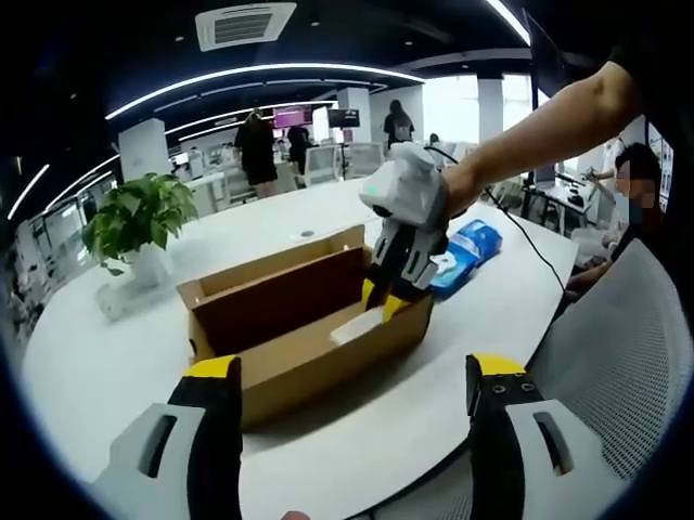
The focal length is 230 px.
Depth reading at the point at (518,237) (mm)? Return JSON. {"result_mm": 557}
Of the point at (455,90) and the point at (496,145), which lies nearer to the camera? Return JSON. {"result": "point at (496,145)"}
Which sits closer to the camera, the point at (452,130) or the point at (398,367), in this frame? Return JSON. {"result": "point at (398,367)"}
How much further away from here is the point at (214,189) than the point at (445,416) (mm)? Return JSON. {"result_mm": 2560}
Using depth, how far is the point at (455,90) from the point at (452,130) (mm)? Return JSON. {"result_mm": 1096}
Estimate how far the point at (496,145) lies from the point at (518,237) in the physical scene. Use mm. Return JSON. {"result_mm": 482}
